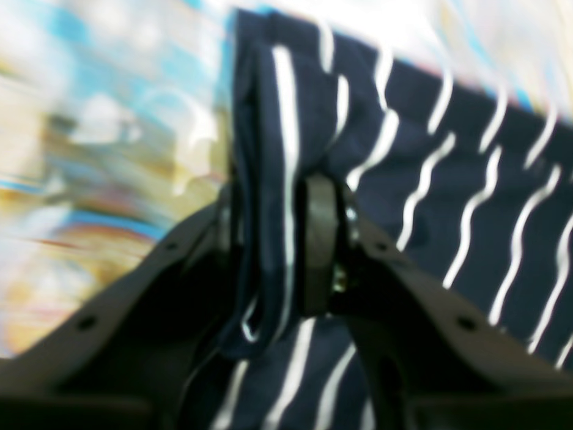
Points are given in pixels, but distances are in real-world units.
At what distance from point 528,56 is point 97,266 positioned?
196mm

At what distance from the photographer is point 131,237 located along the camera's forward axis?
0.13 meters

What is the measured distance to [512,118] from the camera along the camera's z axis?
0.468 feet

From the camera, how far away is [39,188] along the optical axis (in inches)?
4.57

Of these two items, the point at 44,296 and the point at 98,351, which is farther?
the point at 44,296

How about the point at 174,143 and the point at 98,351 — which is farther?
the point at 174,143

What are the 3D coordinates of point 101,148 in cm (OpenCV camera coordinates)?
(-6.5, -2.3, 11.6)

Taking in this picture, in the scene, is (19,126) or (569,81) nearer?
(19,126)

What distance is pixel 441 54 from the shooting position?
132 millimetres

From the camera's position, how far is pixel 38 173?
115 mm

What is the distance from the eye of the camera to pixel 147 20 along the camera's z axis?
0.352 feet

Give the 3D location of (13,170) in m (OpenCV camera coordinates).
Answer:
(-0.094, -0.015, 0.113)

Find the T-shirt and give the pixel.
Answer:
(499, 196)

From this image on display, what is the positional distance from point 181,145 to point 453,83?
4.30 inches

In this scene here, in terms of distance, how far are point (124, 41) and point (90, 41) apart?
0.41 inches

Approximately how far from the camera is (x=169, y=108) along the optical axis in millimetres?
117

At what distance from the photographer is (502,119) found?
0.462 feet
